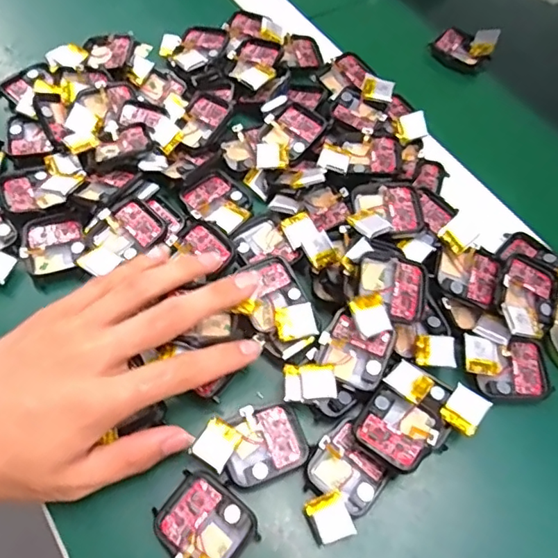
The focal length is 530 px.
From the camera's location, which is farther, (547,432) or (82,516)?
(547,432)

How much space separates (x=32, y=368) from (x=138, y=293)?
0.199 feet

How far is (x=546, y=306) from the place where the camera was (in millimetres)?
315

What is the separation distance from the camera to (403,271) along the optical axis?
0.981ft

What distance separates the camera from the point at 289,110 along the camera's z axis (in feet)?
1.229

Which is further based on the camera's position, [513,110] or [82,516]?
[513,110]

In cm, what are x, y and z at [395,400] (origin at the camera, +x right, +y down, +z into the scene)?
(6.3, 6.6, 28.7)

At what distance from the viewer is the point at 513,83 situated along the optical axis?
79.8 cm

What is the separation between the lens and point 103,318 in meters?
0.268

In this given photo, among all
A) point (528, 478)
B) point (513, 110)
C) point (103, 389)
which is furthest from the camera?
point (513, 110)

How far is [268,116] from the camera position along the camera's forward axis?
370 millimetres

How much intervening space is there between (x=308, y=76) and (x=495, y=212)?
0.174 metres

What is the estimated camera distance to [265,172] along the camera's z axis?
1.175 feet

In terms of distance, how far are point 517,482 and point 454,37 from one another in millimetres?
361

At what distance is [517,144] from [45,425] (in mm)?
422

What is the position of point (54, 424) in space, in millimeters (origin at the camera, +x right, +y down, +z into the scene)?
(-102, 66, 241)

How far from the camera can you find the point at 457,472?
285mm

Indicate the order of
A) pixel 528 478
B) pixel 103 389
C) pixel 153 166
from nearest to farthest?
pixel 103 389
pixel 528 478
pixel 153 166

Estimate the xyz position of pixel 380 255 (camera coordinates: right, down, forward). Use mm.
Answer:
(57, -13, 297)

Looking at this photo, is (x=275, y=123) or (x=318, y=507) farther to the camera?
(x=275, y=123)

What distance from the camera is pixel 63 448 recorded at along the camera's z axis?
24.3 centimetres

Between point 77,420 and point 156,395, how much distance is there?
3.7 cm
